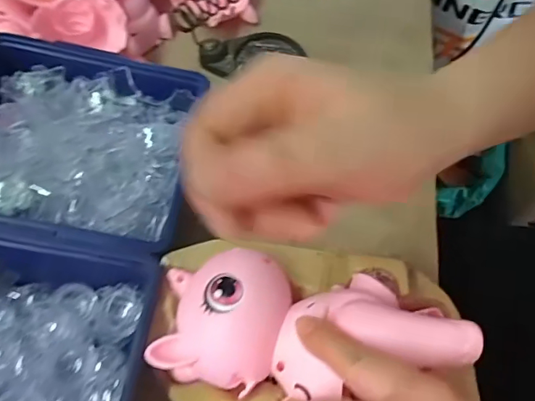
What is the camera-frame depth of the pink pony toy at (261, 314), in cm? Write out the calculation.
Edges: (175, 312), (478, 359)
True span across the view ≈ 15.5 cm
Span in the image = √((478 - 175)² + (359 - 312)²) = 307 px
Focal length ≈ 460 px
Depth = focal length · true span / span in the image = 460 · 15.5 / 307 = 23.2 cm
